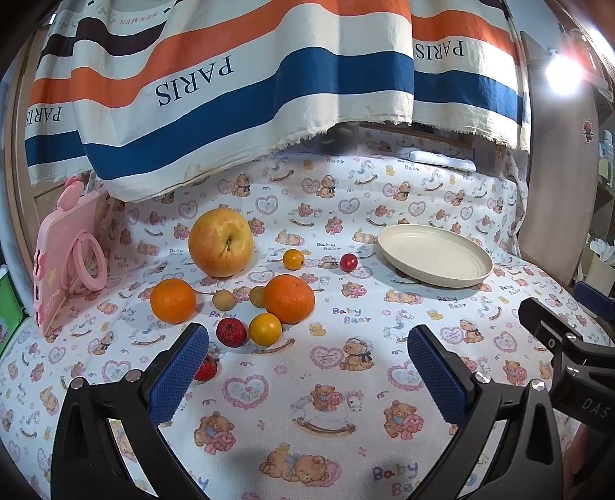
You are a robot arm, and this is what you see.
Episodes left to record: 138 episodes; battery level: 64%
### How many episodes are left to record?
There are 138 episodes left to record.

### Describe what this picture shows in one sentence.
A robot gripper reaches over a table covered in a teddy bear print, with various round fruits and an empty, pale plate on it.

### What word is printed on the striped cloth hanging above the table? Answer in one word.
Paris

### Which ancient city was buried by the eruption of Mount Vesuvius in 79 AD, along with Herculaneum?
Pompeii was buried by the eruption of Mount Vesuvius.

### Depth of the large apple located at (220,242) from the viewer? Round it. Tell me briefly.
Maybe 26 centimeters.

